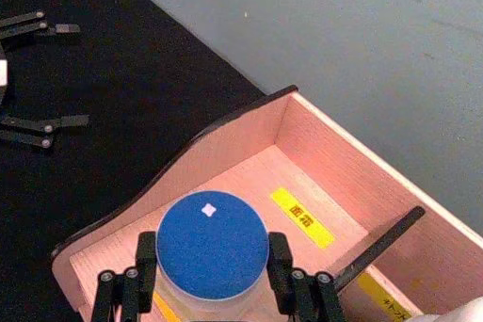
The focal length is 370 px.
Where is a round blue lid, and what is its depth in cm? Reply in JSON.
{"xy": [212, 249], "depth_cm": 15.3}
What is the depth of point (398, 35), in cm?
30.4
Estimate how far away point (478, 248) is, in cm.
18.6
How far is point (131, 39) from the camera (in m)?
0.531
